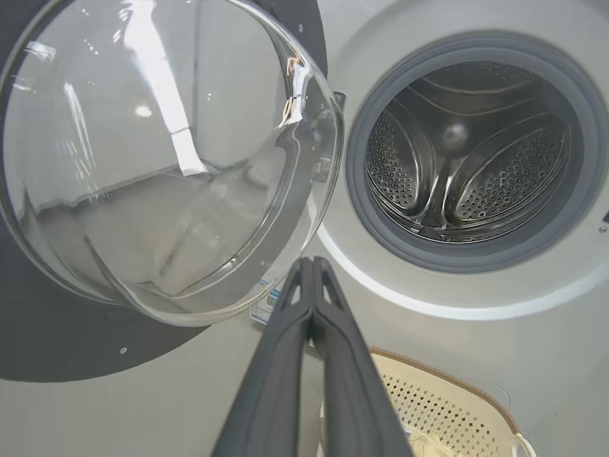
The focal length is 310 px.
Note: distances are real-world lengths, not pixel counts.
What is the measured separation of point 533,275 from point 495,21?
0.35 metres

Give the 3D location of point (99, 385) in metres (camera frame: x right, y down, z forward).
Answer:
(-0.365, 0.280, 0.558)

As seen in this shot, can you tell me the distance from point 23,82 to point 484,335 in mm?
630

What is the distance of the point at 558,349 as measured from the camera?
1.524 ft

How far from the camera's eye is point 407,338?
1.859 feet

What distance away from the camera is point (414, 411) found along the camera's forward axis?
0.56m

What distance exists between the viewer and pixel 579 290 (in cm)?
42.2

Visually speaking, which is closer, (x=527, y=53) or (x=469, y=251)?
(x=527, y=53)

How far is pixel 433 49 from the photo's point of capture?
1.249ft

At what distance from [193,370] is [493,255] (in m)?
0.57

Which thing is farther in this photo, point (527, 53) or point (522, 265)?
point (522, 265)

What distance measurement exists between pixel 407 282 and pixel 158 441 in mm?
482

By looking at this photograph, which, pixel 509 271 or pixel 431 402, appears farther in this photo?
pixel 431 402

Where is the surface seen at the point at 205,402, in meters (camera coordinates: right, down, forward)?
(-0.177, 0.312, 0.568)

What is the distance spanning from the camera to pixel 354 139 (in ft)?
1.53

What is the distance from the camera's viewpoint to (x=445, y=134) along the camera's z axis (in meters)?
0.71

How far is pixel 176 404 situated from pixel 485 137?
32.19 inches

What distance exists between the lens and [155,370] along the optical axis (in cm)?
60.2

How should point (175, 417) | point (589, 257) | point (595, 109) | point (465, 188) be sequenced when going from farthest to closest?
point (465, 188)
point (175, 417)
point (589, 257)
point (595, 109)

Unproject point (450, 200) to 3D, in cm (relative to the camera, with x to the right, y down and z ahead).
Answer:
(35.5, -6.7, 75.4)

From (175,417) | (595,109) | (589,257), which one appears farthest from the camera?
(175,417)

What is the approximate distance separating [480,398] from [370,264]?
279 millimetres

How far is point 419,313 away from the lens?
535 millimetres
